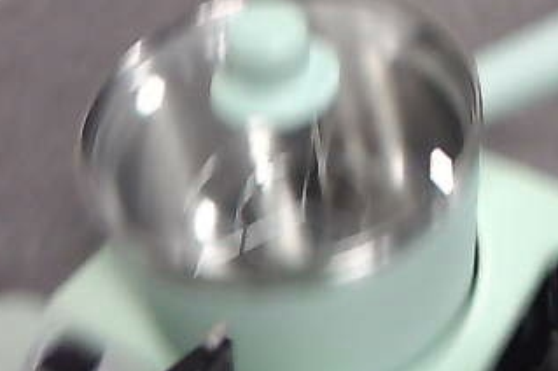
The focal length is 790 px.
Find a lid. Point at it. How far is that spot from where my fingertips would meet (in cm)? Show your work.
Where the fingertips would meet: pixel (392, 327), depth ≈ 13.3 cm
Lid: pixel (319, 88), depth ≈ 30.4 cm
Ahead = object depth - fingertip depth = 30.4 - 13.3 = 17.1 cm
Right of the fingertips ≈ -2.8 cm
Down from the fingertips ≈ -5.7 cm
Total distance = sqrt(ahead^2 + right^2 + down^2) = sqrt(17.1^2 + (-2.8)^2 + (-5.7)^2) = 18.2 cm
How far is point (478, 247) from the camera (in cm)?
37.3
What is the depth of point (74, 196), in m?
0.494
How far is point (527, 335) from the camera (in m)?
0.335
